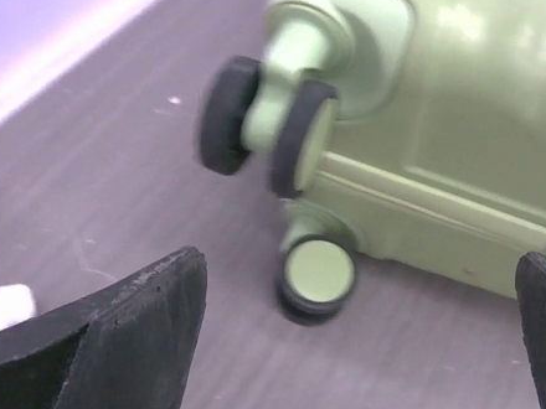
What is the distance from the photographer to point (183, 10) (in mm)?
585

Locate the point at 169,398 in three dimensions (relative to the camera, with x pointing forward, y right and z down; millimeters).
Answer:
(128, -23, 44)

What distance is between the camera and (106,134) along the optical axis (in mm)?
500

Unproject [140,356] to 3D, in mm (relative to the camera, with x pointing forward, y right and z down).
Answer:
(112, -25, 30)

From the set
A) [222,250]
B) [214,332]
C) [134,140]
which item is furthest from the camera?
[134,140]

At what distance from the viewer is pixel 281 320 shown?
40.5cm

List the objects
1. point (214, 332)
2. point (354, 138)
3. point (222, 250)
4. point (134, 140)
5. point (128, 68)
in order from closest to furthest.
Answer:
point (354, 138), point (214, 332), point (222, 250), point (134, 140), point (128, 68)

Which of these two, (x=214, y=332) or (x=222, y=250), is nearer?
(x=214, y=332)

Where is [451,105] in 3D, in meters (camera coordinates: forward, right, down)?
(0.239, 0.083, -0.046)

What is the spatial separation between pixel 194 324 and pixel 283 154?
0.10m

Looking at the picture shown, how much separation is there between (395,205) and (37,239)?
0.946 ft

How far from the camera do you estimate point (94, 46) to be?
21.98 inches

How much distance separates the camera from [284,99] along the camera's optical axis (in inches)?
9.32

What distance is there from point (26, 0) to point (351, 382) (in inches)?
16.89

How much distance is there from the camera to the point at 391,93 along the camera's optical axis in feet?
0.81

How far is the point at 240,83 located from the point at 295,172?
4.5cm

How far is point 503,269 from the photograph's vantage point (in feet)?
1.09

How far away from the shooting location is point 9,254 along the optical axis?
1.454 feet

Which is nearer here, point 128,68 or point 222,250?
point 222,250

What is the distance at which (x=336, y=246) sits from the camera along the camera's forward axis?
0.38 m

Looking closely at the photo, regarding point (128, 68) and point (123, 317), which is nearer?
point (123, 317)

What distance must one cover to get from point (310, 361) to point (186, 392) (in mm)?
86

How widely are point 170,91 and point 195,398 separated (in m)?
0.28
